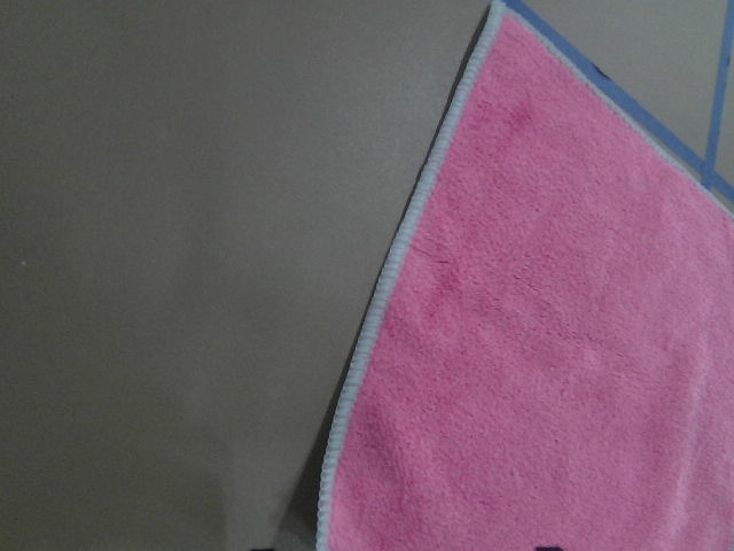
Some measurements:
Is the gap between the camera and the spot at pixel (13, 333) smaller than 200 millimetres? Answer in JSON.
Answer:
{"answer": true}
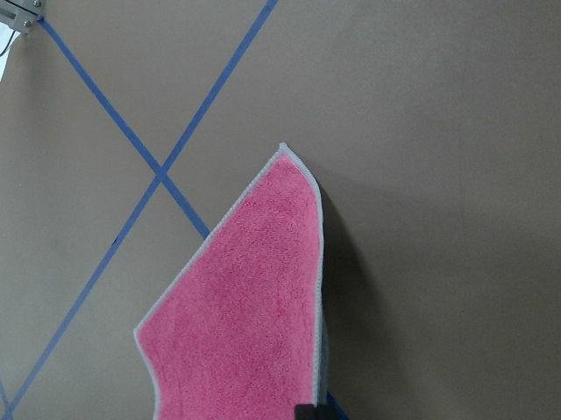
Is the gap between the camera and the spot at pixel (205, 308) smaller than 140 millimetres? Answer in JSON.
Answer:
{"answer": false}
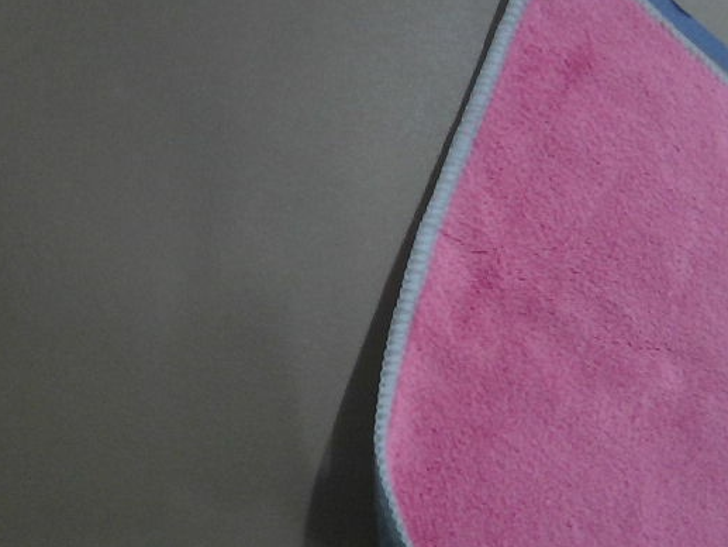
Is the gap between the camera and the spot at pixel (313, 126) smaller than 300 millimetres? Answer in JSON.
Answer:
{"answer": true}
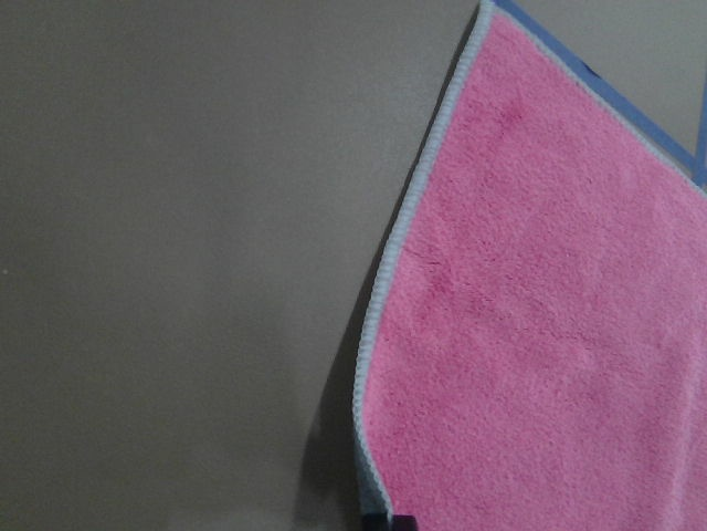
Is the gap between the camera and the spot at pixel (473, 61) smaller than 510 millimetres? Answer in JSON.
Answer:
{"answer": true}
